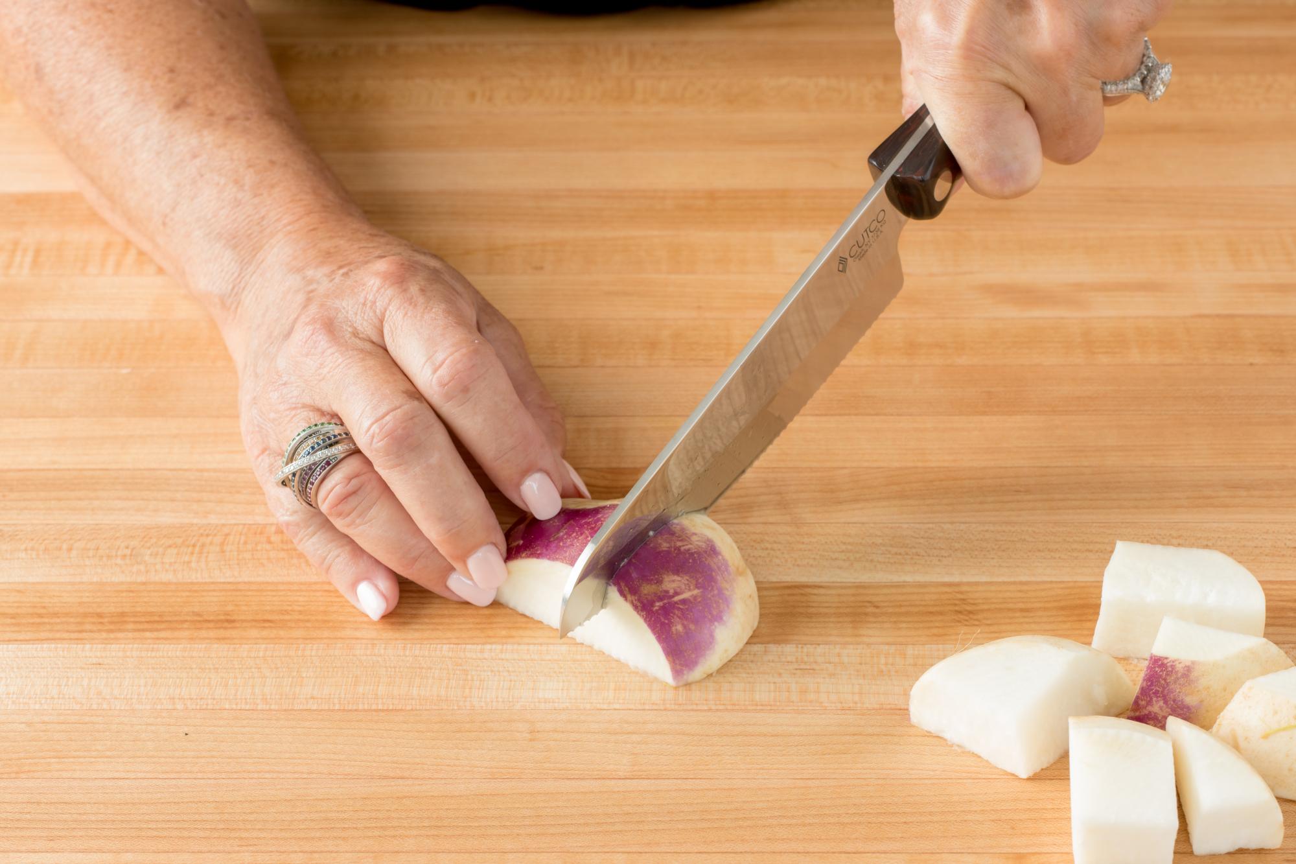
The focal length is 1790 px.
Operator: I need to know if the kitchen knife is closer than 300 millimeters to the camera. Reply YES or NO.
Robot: NO.
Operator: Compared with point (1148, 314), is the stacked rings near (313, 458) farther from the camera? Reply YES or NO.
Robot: NO.
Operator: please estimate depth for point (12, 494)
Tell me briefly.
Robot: Approximately 576 millimeters.
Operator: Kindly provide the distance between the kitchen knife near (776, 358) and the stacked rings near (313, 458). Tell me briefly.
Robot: I'd say 142 millimeters.
